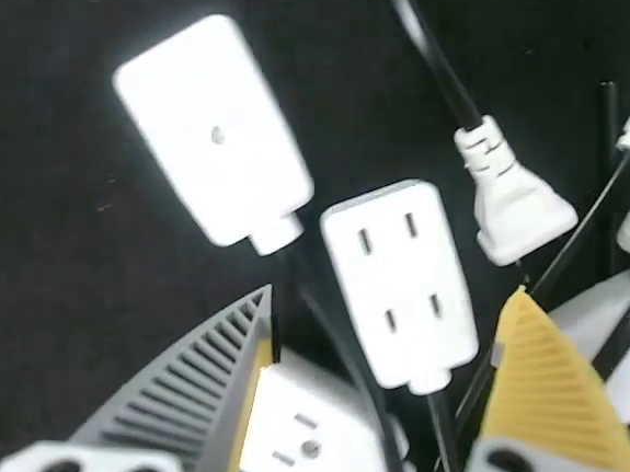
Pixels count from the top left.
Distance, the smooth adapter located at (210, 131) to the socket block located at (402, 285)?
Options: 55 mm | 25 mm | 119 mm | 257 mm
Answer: 55 mm
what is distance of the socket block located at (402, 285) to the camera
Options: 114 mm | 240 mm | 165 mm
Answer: 114 mm
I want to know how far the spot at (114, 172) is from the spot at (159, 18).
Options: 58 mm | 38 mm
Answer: 38 mm
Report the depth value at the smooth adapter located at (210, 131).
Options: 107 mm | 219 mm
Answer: 107 mm
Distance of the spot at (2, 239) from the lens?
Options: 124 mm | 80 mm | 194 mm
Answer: 124 mm
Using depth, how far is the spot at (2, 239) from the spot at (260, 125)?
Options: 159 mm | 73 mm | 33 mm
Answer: 73 mm
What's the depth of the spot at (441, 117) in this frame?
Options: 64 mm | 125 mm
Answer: 125 mm
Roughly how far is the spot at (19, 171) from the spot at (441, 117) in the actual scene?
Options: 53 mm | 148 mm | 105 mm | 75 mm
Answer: 105 mm
